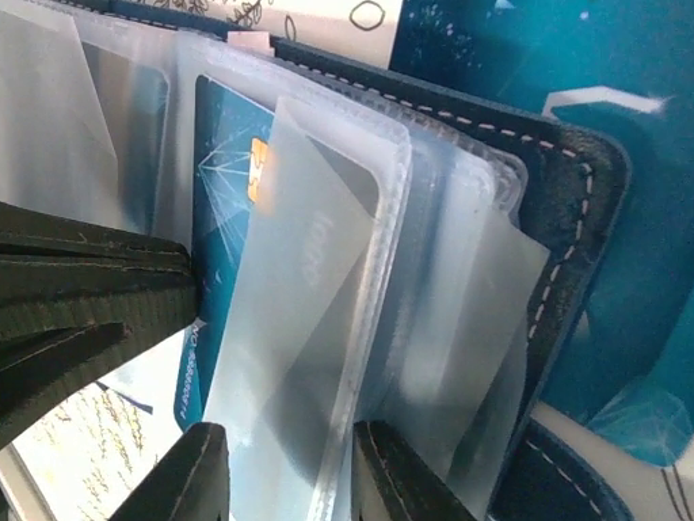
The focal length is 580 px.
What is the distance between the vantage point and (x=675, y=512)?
7.8cm

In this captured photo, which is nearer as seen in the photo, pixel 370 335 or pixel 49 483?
pixel 370 335

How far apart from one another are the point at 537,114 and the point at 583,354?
3.1 cm

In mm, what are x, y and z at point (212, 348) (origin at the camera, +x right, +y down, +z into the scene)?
(-29, 19, 124)

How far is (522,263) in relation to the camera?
0.075m

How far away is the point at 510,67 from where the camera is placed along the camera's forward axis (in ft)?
0.246

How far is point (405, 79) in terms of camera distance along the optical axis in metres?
0.084

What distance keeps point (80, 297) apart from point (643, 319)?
0.088 metres

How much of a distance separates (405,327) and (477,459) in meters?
0.023

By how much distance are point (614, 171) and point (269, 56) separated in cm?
5.7

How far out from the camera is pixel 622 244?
0.238 ft

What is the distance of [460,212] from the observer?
74mm

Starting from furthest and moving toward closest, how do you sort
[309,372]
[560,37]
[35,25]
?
[35,25], [309,372], [560,37]

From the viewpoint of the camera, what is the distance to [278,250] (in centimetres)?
9.2

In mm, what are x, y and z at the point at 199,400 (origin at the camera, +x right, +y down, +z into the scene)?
(-35, 33, 137)

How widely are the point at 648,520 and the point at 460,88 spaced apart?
0.062 meters

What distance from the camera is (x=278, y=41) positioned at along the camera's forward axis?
0.320 feet

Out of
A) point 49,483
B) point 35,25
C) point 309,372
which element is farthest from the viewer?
point 49,483

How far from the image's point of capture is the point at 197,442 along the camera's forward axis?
0.082 metres

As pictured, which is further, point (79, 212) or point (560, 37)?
point (79, 212)

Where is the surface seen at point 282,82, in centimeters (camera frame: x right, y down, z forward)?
(-1.0, -2.7, 8.6)

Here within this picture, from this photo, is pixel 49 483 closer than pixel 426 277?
No

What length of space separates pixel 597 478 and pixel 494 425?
0.015 m
